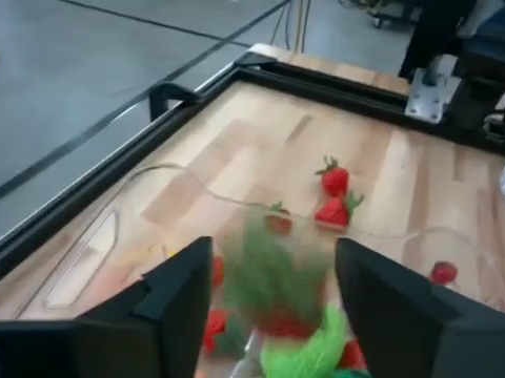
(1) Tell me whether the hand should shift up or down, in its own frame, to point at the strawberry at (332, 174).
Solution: Down
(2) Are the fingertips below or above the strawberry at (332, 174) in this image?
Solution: Below
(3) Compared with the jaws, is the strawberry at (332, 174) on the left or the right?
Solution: Right
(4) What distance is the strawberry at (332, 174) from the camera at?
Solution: ~15.3 inches
